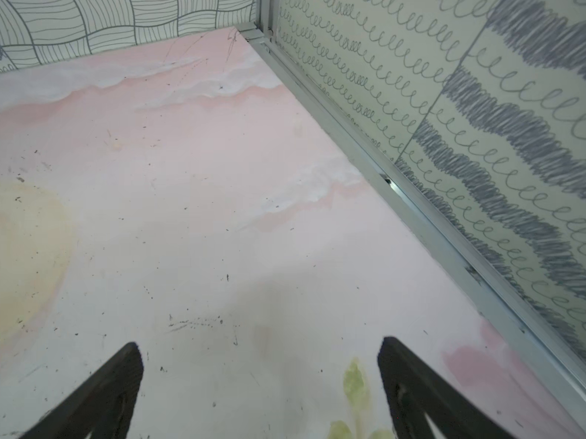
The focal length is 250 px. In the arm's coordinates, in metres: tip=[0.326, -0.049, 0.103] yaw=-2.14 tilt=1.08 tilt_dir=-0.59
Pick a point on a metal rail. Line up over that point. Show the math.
Metal rail: pixel (404, 188)
Spot straight below the gripper: (253, 375)
Offset right in the picture ≈ 0.174 m
Offset up in the picture ≈ 0.179 m
Picture right, in the arm's axes = (cos(yaw), sin(yaw)) = (cos(-2.14), sin(-2.14)) = (-0.539, -0.842)
Picture up, in the arm's axes = (-sin(yaw), cos(yaw)) = (0.842, -0.539)
Move = offset right * picture right + offset up * picture up = 0.174 * (-0.539, -0.842) + 0.179 * (0.842, -0.539) = (0.057, -0.243) m
New position = tip + move = (0.326, -0.049) + (0.057, -0.243) = (0.383, -0.292) m
Length of the move = sqrt(0.057^2 + (-0.243)^2) = 0.250 m
Lined up already (within 0.02 m)? 0.250 >= 0.02, so no
